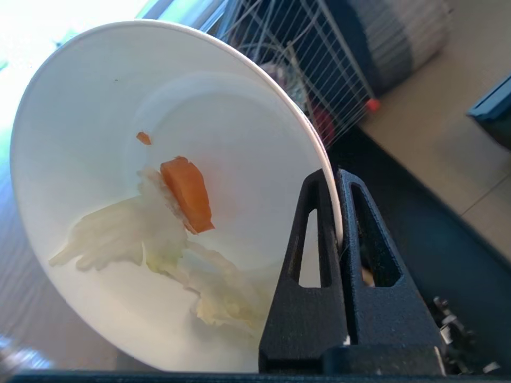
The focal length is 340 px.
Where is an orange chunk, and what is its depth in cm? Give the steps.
Pixel: (187, 193)
Edges: (173, 159), (209, 229)
Size in pixels = sqrt((209 - 173)**2 + (229 - 159)**2) = 79 px
True size ~ 3.7 cm
Depth = focal length * true size / size in pixels = 340 * 3.7 / 79 = 15.9 cm
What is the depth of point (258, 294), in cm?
15.8
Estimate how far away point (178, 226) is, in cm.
16.5
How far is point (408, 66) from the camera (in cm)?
110.7
